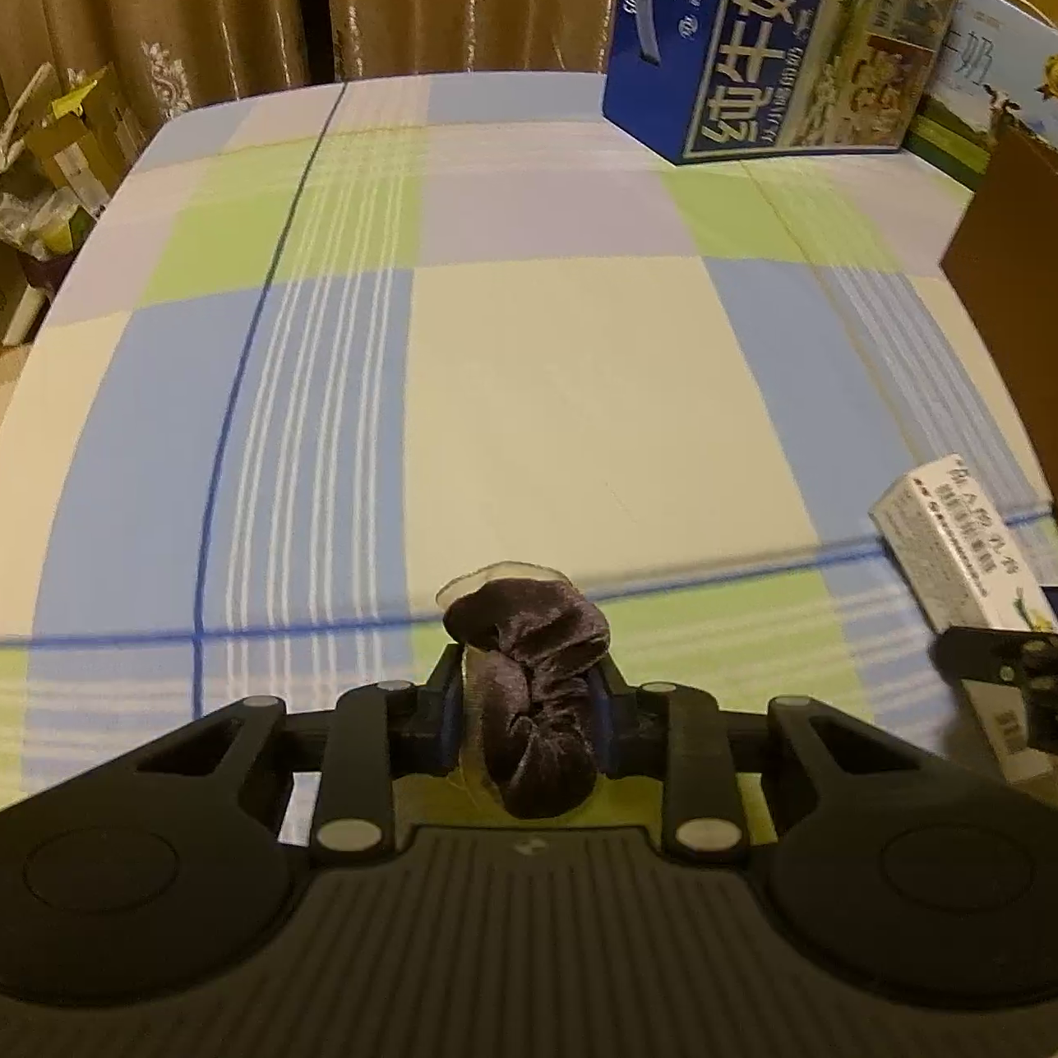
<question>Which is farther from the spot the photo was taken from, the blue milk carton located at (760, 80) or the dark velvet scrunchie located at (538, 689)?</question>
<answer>the blue milk carton</answer>
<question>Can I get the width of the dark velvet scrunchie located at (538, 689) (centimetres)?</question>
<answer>2.9 centimetres</answer>
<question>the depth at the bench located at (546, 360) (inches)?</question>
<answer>9.7 inches</answer>
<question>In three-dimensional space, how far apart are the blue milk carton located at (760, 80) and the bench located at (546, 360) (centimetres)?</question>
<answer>26.5 centimetres</answer>
